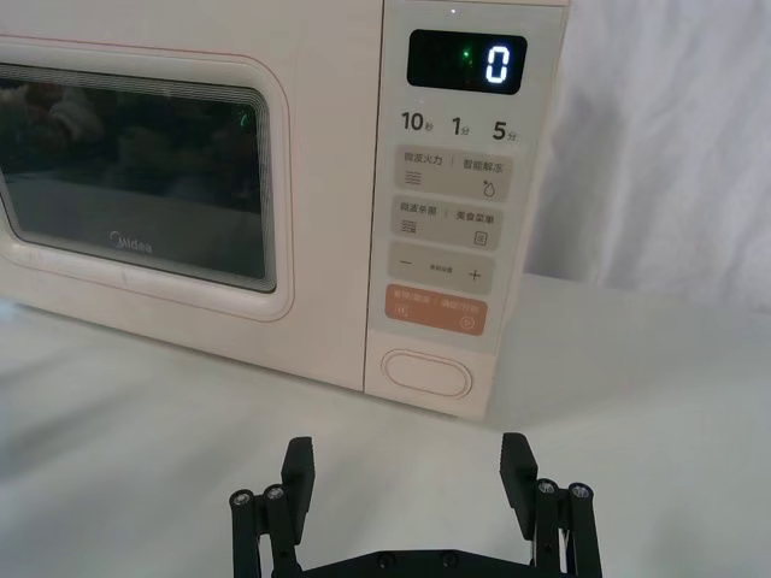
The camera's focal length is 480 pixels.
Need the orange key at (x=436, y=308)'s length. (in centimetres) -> 5.9
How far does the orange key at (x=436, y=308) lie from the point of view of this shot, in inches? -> 10.8
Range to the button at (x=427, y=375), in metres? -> 0.299
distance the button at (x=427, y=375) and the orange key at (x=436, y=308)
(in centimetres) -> 4.9
